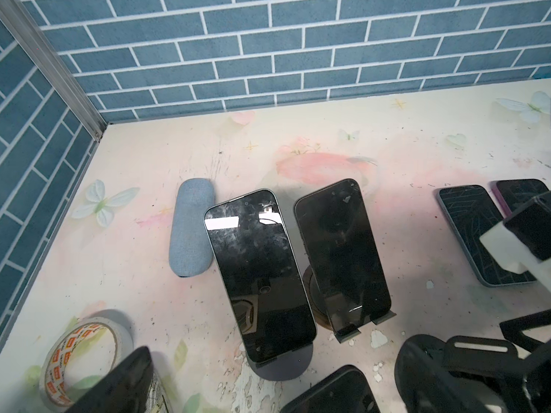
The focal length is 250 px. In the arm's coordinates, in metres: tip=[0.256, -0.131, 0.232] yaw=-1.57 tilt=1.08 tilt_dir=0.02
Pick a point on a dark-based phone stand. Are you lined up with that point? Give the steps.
Dark-based phone stand: pixel (288, 365)
Going straight down, the gripper lands at: (279, 385)
Error right in the image ≈ 0.011 m
Error up in the image ≈ 0.018 m
Image right, in the arm's axes = (cos(yaw), sin(yaw)) = (cos(-1.57), sin(-1.57)) = (0.001, -1.000)
Image up, in the arm's axes = (-sin(yaw), cos(yaw)) = (1.000, 0.001)
Move = error right × image right + error up × image up = 0.011 × (0.001, -1.000) + 0.018 × (1.000, 0.001) = (0.018, -0.011) m
Target = tip + move = (0.256, -0.131) + (0.018, -0.011) = (0.274, -0.142) m
Distance to move = √(0.018² + (-0.011)²) = 0.021 m
Lined up (within 0.02 m)? 0.021 ≥ 0.02, so no
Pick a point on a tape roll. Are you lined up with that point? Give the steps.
Tape roll: pixel (51, 381)
Going straight down, the gripper lands at: (279, 385)
Error right in the image ≈ -0.265 m
Error up in the image ≈ 0.007 m
Image right, in the arm's axes = (cos(yaw), sin(yaw)) = (cos(-1.57), sin(-1.57)) = (0.001, -1.000)
Image up, in the arm's axes = (-sin(yaw), cos(yaw)) = (1.000, 0.001)
Move = error right × image right + error up × image up = -0.265 × (0.001, -1.000) + 0.007 × (1.000, 0.001) = (0.007, 0.265) m
Target = tip + move = (0.256, -0.131) + (0.007, 0.265) = (0.263, 0.134) m
Distance to move = √(0.007² + 0.265²) = 0.265 m
Lined up (within 0.02 m)? 0.265 ≥ 0.02, so no
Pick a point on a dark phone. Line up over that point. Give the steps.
Dark phone: pixel (246, 232)
Going straight down, the gripper lands at: (279, 385)
Error right in the image ≈ -0.026 m
Error up in the image ≈ 0.108 m
Image right, in the arm's axes = (cos(yaw), sin(yaw)) = (cos(-1.57), sin(-1.57)) = (0.001, -1.000)
Image up, in the arm's axes = (-sin(yaw), cos(yaw)) = (1.000, 0.001)
Move = error right × image right + error up × image up = -0.026 × (0.001, -1.000) + 0.108 × (1.000, 0.001) = (0.108, 0.026) m
Target = tip + move = (0.256, -0.131) + (0.108, 0.026) = (0.364, -0.105) m
Distance to move = √(0.108² + 0.026²) = 0.111 m
Lined up to begin with (within 0.02 m)? 0.111 ≥ 0.02, so no
